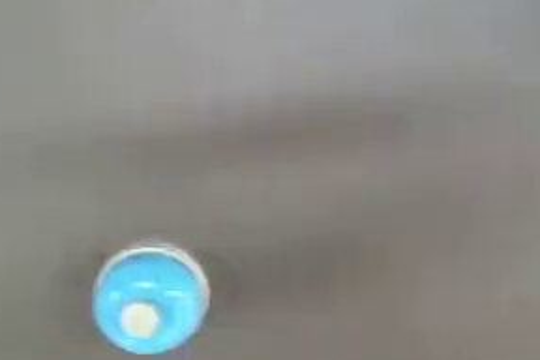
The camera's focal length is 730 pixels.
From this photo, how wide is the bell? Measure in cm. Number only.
6.4
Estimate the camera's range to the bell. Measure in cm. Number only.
39.3
